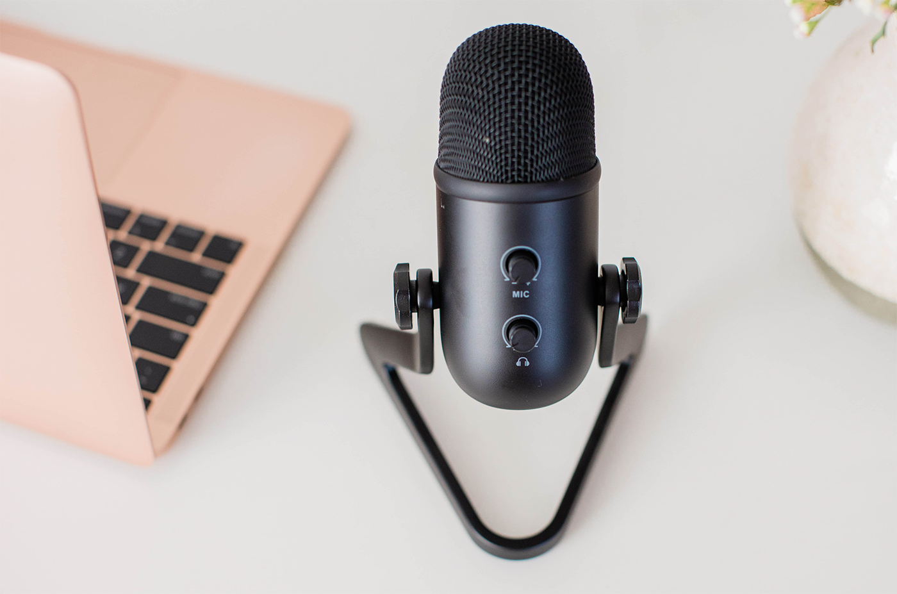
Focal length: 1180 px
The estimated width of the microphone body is 59 millimeters.
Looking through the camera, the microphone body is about 447 millimeters away.
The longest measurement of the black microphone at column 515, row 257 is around 200 millimeters.
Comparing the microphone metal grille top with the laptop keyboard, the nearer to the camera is the microphone metal grille top.
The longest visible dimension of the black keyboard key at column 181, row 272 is 38 millimeters.
